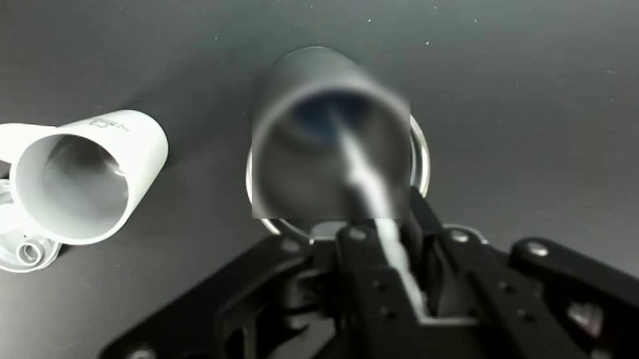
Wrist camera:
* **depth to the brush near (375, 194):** 16.6 cm.
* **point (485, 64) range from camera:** 43.5 cm.
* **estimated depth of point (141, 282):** 48.6 cm.
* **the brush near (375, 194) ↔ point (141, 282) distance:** 39.3 cm.
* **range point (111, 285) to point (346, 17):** 35.6 cm.
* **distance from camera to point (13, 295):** 48.2 cm.
